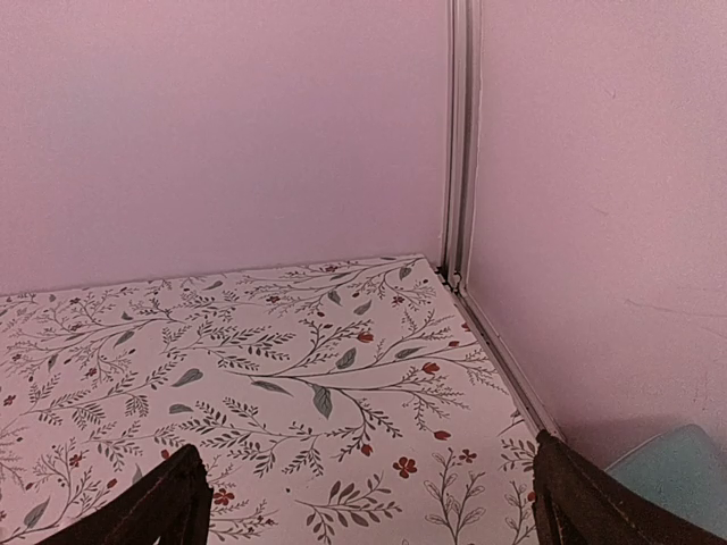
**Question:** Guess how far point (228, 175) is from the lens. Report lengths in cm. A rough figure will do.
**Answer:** 44

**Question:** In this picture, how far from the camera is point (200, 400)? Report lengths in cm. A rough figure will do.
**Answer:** 30

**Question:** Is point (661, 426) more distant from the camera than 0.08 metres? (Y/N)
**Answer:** Y

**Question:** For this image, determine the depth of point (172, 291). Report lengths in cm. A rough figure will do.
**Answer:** 46

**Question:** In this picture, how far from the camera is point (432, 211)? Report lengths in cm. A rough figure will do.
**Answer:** 51

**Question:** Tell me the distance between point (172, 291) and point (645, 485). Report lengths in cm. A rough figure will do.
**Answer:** 51

